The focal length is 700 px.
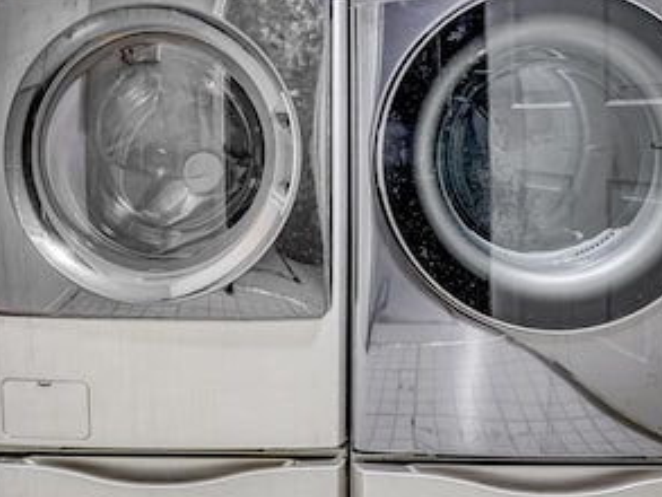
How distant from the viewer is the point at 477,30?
1.14 metres

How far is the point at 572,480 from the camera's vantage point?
1241 millimetres

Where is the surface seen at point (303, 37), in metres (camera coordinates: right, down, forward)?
(-0.05, -0.35, 1.12)

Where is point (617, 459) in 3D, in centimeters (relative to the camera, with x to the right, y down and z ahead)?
(48, 35, 124)

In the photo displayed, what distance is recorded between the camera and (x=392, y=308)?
46.4 inches

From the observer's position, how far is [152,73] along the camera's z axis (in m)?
1.15

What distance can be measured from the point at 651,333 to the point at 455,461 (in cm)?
39

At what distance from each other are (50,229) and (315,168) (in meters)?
0.46

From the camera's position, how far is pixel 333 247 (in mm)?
1163

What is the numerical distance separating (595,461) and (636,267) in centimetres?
34

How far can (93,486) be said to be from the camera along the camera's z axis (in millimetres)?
1193

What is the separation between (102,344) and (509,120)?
782mm

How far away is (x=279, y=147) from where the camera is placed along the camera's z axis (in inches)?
44.8

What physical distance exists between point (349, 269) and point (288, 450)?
0.33 m

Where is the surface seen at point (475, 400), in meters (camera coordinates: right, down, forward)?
(0.24, 0.25, 1.21)

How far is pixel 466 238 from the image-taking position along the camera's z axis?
46.2 inches

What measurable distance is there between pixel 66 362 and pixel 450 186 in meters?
0.71

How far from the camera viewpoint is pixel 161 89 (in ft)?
3.81
